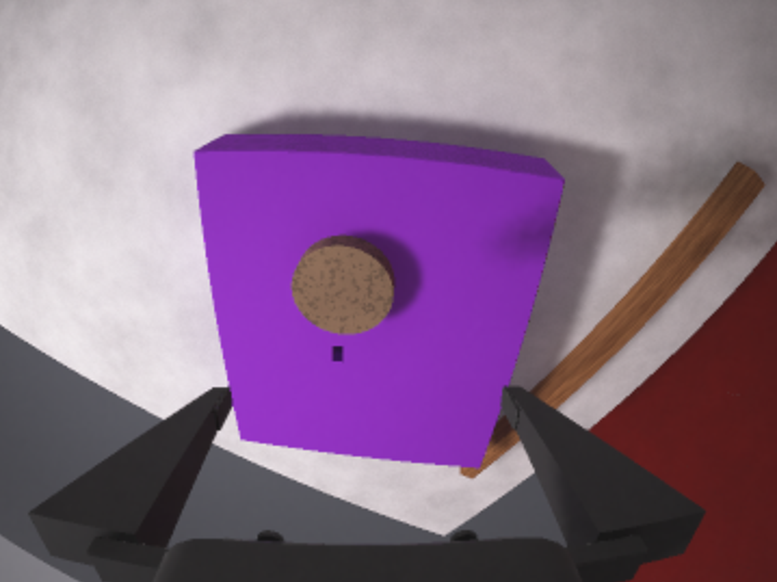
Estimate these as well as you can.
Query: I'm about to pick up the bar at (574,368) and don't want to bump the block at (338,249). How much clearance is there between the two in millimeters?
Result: 9
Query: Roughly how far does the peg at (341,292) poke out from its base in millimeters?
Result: 12
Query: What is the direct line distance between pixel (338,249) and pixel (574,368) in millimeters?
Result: 174
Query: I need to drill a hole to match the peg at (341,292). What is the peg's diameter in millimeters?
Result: 50
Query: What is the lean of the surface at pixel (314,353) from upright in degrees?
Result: 90
